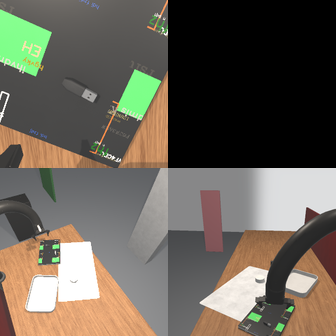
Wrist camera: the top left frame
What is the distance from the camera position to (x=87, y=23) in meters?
0.231

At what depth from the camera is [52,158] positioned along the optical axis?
0.284 meters

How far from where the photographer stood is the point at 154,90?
239 mm

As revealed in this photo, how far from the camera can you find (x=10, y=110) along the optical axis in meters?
0.260

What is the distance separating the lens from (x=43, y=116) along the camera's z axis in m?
0.258

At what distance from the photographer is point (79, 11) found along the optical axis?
23.0 cm

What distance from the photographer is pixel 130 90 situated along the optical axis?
0.241m
